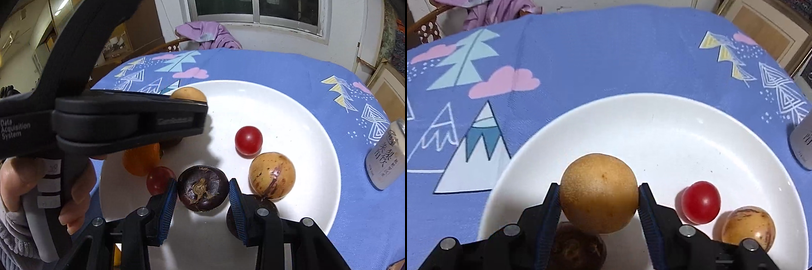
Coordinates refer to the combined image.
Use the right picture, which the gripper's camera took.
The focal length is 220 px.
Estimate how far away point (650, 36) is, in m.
0.315
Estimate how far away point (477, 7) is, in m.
0.650
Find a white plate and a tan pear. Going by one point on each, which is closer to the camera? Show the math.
White plate: pixel (673, 114), depth ≈ 18.9 cm
Tan pear: pixel (598, 193), depth ≈ 10.3 cm
Compare the depths: 10.3 < 18.9
Closer: tan pear
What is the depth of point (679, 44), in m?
0.314
